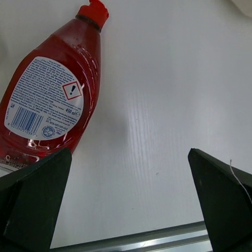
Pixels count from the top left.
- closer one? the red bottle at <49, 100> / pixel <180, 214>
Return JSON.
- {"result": "red bottle at <49, 100>"}
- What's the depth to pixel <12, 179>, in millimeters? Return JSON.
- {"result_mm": 89}
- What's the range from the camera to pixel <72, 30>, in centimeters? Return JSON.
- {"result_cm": 21.1}
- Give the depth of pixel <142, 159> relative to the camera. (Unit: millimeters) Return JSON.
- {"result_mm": 279}
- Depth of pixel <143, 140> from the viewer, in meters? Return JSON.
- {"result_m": 0.277}
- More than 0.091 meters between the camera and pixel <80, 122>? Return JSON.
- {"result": true}
